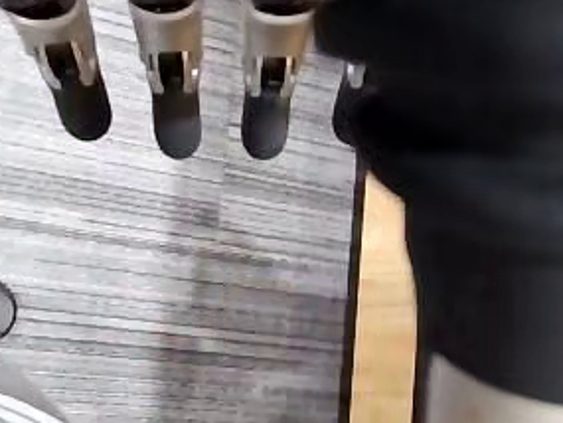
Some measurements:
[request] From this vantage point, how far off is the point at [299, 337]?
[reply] ~68.0 cm
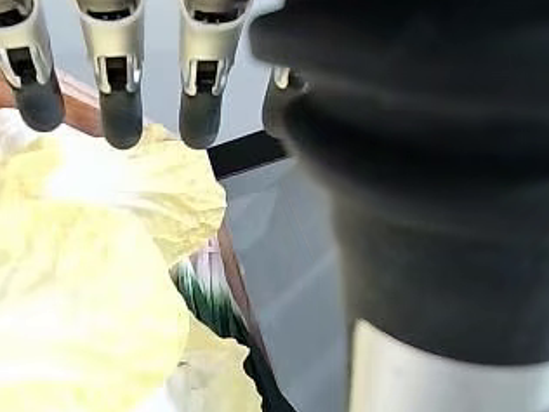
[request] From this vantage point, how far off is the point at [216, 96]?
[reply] ~18.3 cm
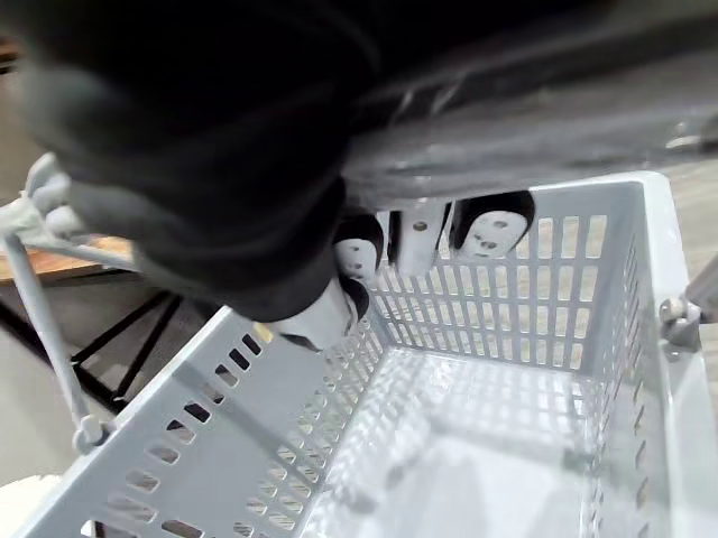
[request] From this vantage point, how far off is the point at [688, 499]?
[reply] ~8.4 cm
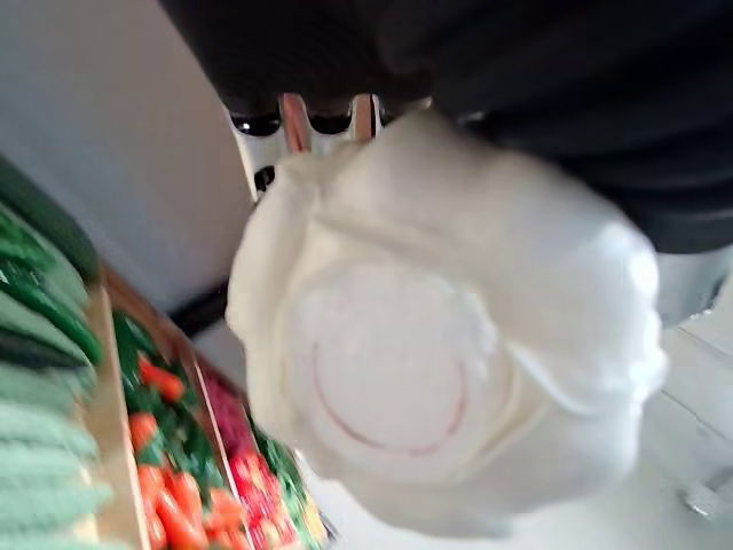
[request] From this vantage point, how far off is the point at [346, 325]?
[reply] ~6.2 cm
